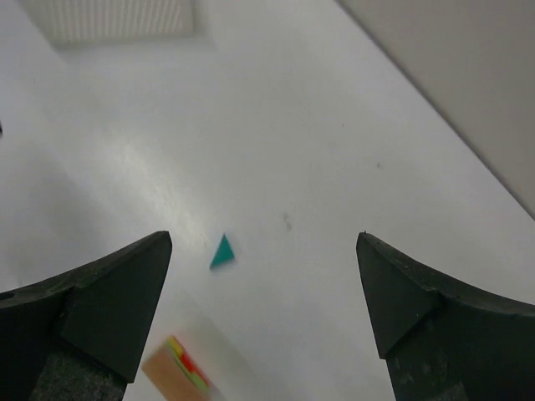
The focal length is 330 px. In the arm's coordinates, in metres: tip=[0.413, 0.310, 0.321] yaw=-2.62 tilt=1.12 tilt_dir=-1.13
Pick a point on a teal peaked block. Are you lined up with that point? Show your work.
Teal peaked block: pixel (223, 255)
Spot straight below the gripper: (238, 267)
Error right in the picture ≈ -0.020 m
Error up in the picture ≈ 0.015 m
Picture right, in the arm's axes = (cos(yaw), sin(yaw)) = (cos(-2.62), sin(-2.62)) = (-0.867, -0.498)
Picture up, in the arm's axes = (-sin(yaw), cos(yaw)) = (0.498, -0.867)
Move = error right · picture right + error up · picture up = -0.020 · (-0.867, -0.498) + 0.015 · (0.498, -0.867) = (0.025, -0.003) m
Target = tip + move = (0.413, 0.310) + (0.025, -0.003) = (0.438, 0.307) m
Distance to move = √(0.025² + (-0.003)²) = 0.025 m
Lined up (within 0.02 m)? 0.025 ≥ 0.02, so no
